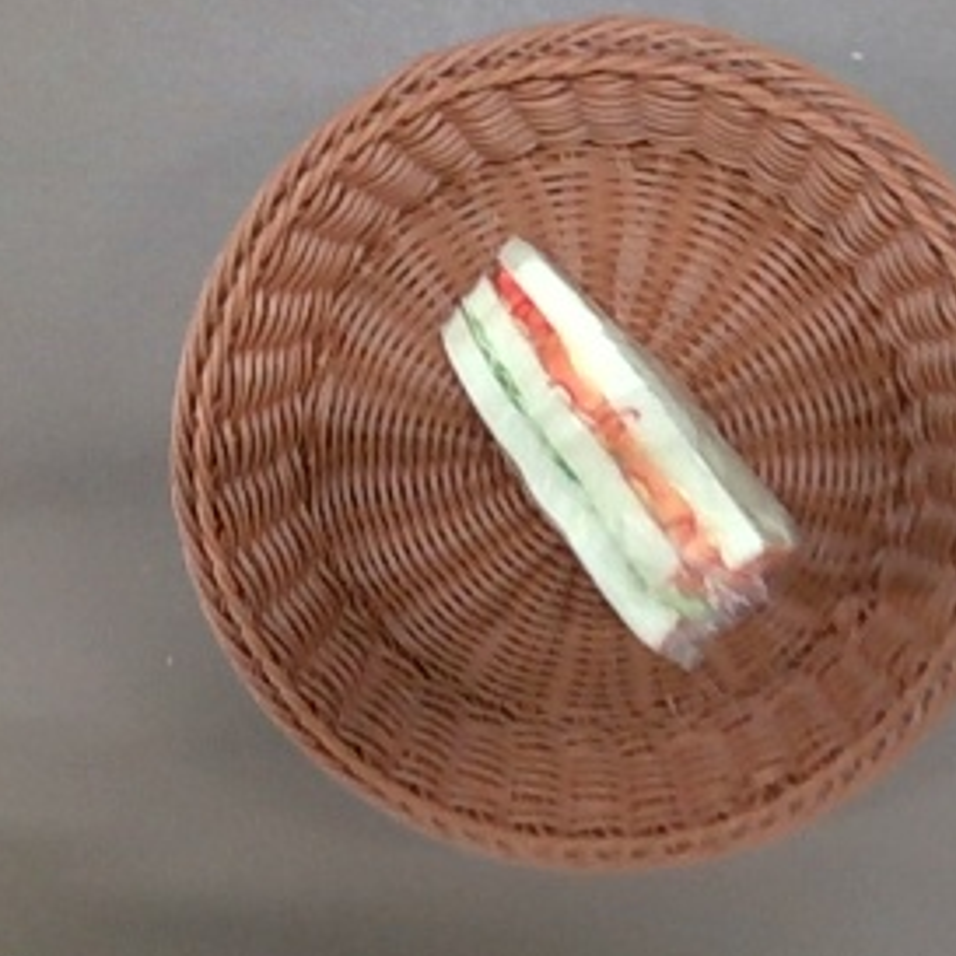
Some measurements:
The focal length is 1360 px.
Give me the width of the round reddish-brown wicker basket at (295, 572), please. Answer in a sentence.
The physical width of the round reddish-brown wicker basket at (295, 572) comes out to 0.290 m.
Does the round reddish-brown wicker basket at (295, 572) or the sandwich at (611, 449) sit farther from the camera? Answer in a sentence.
In this photo, of the round reddish-brown wicker basket at (295, 572) and the sandwich at (611, 449), the more distant one is the round reddish-brown wicker basket.
